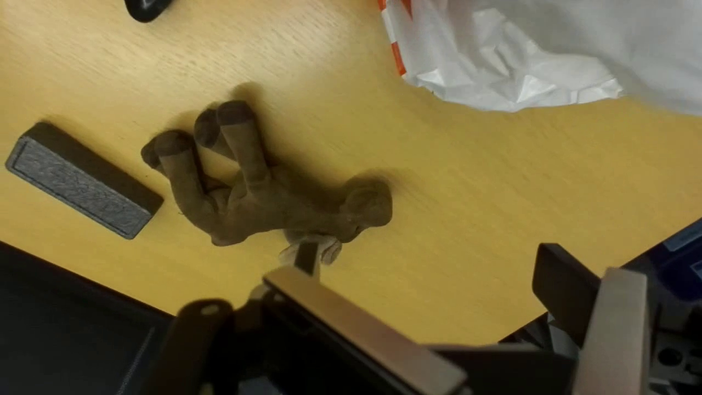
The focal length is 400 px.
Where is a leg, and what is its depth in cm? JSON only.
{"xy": [237, 127], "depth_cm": 33.0}
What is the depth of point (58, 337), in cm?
184.1
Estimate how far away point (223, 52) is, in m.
0.331
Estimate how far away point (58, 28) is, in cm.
32.3
